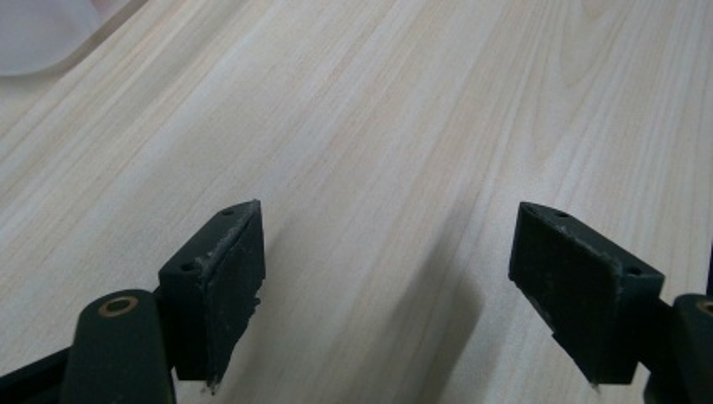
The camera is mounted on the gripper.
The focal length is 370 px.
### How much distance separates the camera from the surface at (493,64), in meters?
About 0.147 m

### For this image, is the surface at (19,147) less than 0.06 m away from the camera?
No

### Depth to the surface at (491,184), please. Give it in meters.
About 0.129 m

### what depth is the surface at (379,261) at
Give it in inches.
About 4.5 in

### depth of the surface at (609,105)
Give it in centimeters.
About 14.8 cm

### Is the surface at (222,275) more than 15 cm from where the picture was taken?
No

